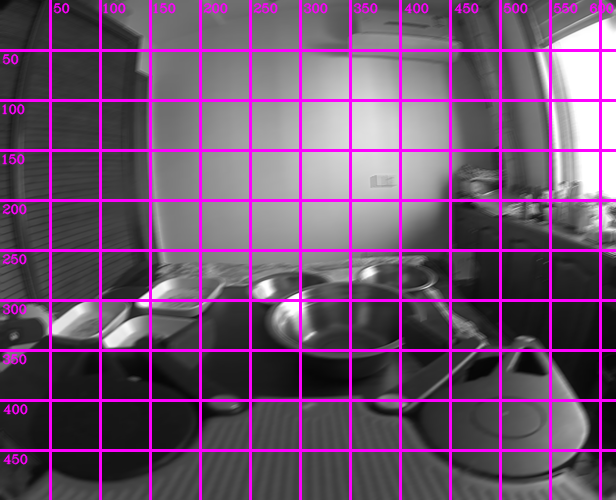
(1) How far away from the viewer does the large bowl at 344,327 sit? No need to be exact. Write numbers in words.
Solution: thirty-seven centimetres
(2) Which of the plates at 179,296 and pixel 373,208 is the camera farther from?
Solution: pixel 373,208
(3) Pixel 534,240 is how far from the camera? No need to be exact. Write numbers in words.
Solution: one hundred ten centimetres
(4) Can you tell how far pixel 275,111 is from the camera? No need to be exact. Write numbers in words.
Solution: two hundred one centimetres
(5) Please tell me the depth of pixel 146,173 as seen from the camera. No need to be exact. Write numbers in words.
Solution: two hundred eight centimetres
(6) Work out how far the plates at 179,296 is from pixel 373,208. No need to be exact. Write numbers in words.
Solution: one hundred eighty-four centimetres
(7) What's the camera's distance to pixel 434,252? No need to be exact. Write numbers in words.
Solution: two hundred nineteen centimetres
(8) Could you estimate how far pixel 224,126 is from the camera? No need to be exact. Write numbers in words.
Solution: two hundred six centimetres
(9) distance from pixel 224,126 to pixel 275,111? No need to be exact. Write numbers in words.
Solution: forty-three centimetres
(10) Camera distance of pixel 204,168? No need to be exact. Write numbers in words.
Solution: two hundred fifteen centimetres
